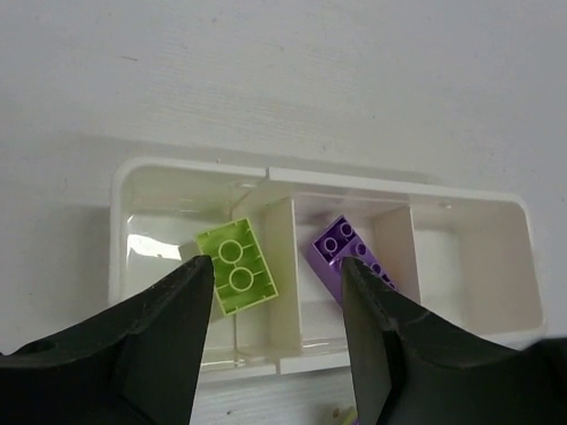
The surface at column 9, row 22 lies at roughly 24.6 centimeters from the camera.
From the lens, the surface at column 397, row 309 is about 9.5 centimeters away.
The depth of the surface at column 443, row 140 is 37.2 centimeters.
